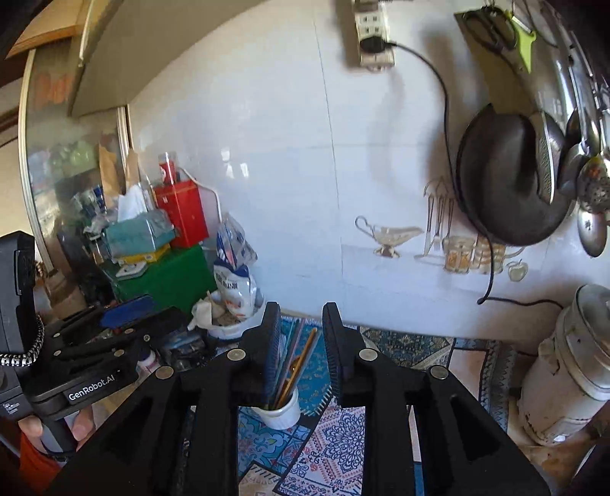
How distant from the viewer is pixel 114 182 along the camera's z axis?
2.174ft

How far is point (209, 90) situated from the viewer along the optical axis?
1.553ft

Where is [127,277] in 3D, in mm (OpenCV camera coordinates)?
(-448, 66, 498)

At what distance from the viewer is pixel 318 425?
0.38m

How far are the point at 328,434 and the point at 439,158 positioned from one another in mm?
539

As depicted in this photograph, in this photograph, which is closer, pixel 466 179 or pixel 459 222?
pixel 466 179

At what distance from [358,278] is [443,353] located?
0.29 metres

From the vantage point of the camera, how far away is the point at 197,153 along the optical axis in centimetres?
58.4

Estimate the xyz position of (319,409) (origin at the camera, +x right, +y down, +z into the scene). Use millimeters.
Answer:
(44, 328, 413)

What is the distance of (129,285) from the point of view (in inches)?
18.89

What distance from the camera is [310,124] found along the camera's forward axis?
16.01 inches

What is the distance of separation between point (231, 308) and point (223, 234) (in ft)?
0.63

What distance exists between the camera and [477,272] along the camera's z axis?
35.7 centimetres

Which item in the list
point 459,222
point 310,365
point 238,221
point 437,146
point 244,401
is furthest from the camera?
point 238,221

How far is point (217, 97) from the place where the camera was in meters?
0.47

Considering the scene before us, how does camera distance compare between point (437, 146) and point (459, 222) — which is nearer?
point (437, 146)

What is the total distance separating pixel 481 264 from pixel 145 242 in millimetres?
789

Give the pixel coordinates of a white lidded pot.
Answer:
[572,366]
